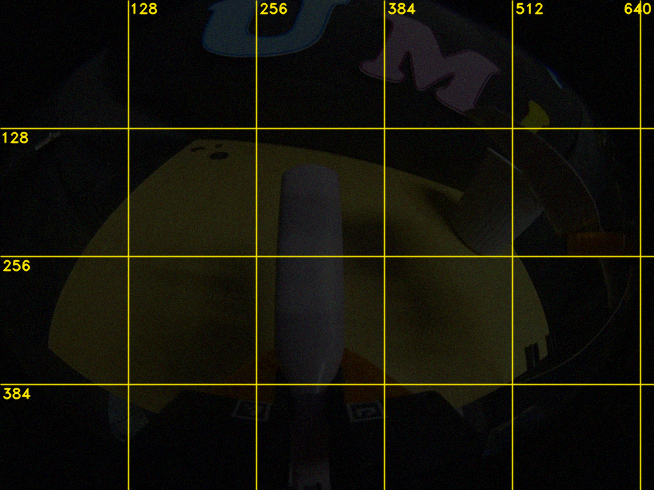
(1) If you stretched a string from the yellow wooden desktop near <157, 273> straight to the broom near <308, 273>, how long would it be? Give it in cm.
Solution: 26.1 cm
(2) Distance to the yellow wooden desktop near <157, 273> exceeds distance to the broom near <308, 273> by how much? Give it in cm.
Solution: 12.4 cm
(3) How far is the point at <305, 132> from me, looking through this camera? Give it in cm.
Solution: 57.5 cm
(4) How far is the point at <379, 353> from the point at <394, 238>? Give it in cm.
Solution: 25.5 cm
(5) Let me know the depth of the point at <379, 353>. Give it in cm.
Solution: 24.8 cm
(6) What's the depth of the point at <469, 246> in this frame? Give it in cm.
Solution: 47.8 cm
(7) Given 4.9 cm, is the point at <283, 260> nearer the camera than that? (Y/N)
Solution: N
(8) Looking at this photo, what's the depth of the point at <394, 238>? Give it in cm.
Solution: 42.1 cm
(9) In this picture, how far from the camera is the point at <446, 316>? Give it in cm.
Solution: 31.3 cm
